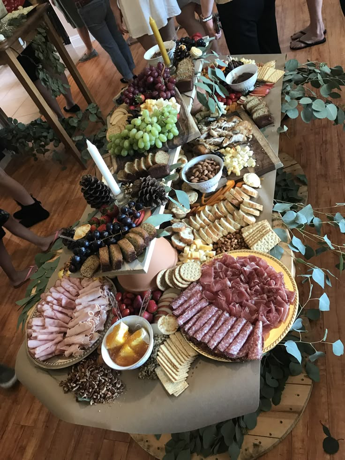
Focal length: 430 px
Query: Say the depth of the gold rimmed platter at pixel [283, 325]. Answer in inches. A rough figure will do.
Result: Its depth is about 46 inches.
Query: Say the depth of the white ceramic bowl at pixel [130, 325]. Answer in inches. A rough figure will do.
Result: Its depth is about 49 inches.
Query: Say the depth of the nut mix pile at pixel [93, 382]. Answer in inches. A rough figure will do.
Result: Its depth is about 47 inches.
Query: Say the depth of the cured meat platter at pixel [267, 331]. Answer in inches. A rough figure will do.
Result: Its depth is about 46 inches.
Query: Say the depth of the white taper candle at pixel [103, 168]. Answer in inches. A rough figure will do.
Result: Its depth is about 47 inches.
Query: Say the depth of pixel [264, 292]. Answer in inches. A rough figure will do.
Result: Its depth is about 48 inches.
